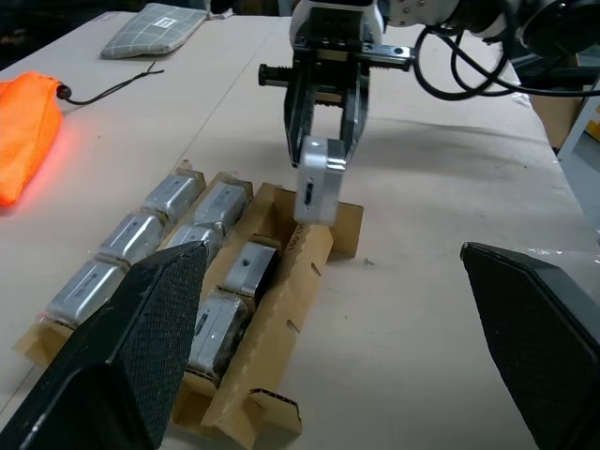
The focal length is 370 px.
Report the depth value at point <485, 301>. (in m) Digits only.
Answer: 0.090
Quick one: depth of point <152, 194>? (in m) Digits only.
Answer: 0.275
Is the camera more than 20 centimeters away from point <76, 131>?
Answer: Yes
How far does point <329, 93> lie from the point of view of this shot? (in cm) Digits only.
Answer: 25.1
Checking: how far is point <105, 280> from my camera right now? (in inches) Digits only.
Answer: 8.7
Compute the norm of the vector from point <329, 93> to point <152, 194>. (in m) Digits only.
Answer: 0.148
